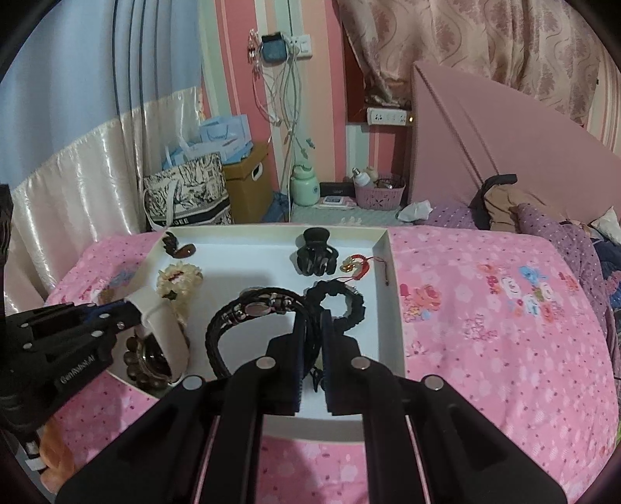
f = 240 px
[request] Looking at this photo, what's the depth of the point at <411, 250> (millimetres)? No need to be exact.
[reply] 303
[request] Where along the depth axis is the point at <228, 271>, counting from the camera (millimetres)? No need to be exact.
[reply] 303
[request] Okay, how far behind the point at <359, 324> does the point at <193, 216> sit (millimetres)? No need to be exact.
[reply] 363
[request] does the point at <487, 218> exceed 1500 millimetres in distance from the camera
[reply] No
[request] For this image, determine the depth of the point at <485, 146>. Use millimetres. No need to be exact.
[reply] 646
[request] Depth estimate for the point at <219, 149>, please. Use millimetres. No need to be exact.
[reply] 699
